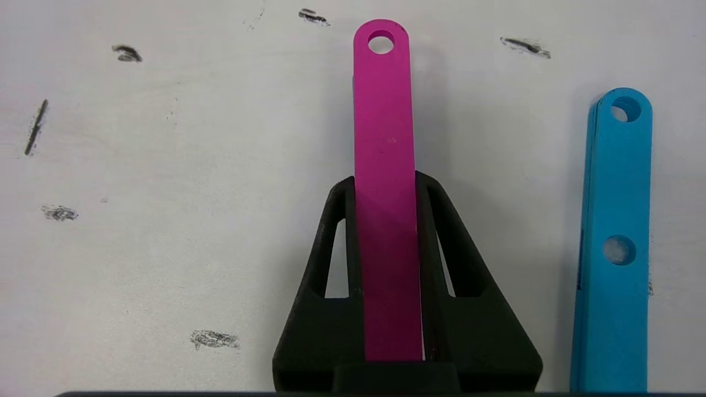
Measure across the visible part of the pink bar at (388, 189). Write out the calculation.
Actual size ≈ 2.0 cm
Edges: (355, 191), (415, 189)
Size in pixels = √((415 - 355)² + (191 - 189)²) = 60 px
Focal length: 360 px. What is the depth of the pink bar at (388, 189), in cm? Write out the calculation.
Depth = focal length × actual size / size in pixels = 360 × 2.0 / 60 = 12.0 cm
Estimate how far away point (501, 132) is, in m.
0.137
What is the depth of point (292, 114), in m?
0.147
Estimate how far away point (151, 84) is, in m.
0.156
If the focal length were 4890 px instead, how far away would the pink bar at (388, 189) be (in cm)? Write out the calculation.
Depth = focal length × actual size / size in pixels = 4890 × 2.0 / 60 = 163.0 cm
